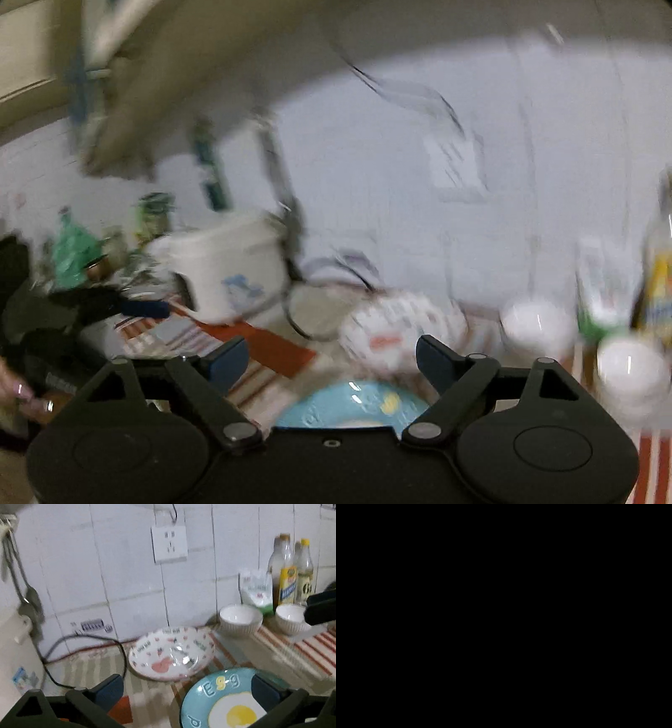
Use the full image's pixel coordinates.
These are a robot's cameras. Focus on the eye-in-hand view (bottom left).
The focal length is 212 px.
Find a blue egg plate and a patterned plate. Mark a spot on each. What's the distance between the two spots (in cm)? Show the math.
Blue egg plate: pixel (211, 704), depth ≈ 35.2 cm
Patterned plate: pixel (171, 657), depth ≈ 49.2 cm
Offset across the image ≈ 10.0 cm
Depth offset = 49.2 - 35.2 = 14.0 cm
Straight-line distance = √(offset across the image² + depth offset²) = √(10.0² + 14.0²) = 17.2 cm
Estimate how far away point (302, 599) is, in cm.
63.2
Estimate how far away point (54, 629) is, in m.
0.498
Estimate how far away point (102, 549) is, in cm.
45.3
